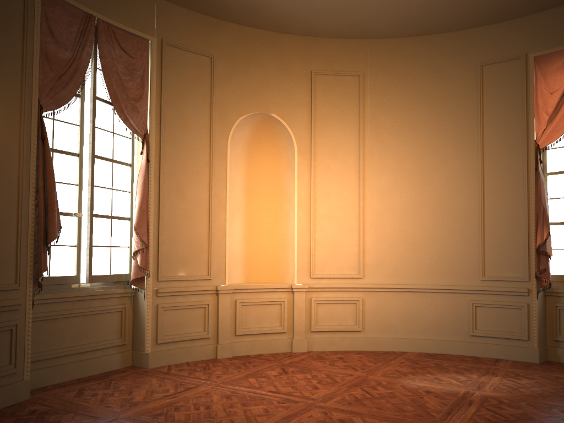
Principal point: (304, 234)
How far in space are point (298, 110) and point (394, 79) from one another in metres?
1.39

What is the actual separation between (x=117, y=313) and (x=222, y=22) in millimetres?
3806

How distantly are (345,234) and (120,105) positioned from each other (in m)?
3.20

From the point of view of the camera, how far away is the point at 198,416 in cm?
385

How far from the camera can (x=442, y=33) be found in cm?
655

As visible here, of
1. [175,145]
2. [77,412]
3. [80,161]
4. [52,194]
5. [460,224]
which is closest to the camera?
[77,412]

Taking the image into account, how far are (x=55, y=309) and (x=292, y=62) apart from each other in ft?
13.9

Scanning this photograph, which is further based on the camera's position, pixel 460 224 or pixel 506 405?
pixel 460 224

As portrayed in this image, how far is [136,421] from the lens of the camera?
12.2 feet

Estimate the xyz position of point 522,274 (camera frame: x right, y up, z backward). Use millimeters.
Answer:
(2670, -496, -5987)

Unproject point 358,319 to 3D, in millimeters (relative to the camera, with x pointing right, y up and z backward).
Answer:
(729, -1151, -6563)

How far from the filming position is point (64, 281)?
490 centimetres

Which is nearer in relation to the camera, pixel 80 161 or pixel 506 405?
pixel 506 405

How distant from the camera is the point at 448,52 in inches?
257

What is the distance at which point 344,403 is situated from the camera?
4.20m

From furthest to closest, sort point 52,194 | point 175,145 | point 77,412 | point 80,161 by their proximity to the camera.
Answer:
point 175,145, point 80,161, point 52,194, point 77,412

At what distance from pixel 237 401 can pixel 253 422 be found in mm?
559

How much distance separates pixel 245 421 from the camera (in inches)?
147

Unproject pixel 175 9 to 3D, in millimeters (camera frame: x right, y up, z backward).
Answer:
(-1543, 2681, -5836)

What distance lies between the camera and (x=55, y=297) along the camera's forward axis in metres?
4.78

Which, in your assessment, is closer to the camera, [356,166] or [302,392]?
[302,392]

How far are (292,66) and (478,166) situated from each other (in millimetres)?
2800

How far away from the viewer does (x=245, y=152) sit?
678 centimetres
